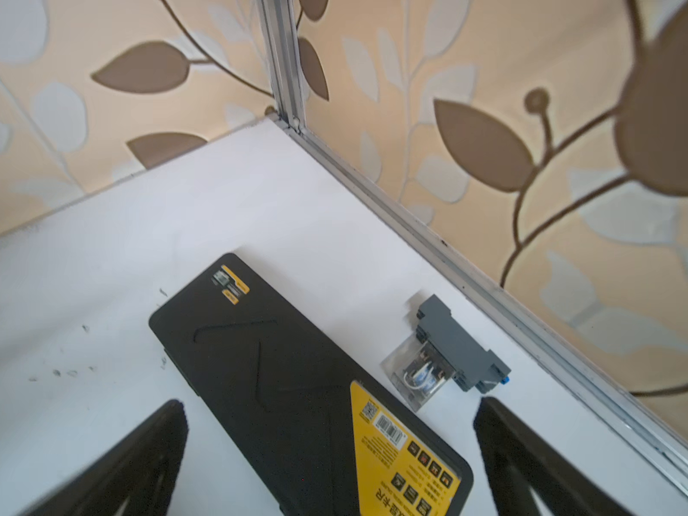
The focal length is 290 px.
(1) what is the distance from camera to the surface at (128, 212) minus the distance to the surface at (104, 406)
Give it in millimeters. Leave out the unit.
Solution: 129
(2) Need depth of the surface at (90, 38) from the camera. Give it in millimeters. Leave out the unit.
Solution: 294
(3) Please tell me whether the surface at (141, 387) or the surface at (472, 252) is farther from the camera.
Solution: surface at (472, 252)
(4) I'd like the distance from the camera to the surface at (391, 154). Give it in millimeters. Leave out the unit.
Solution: 323
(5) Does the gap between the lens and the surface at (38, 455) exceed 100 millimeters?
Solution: Yes.
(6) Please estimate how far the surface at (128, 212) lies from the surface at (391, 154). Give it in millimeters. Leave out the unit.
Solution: 331
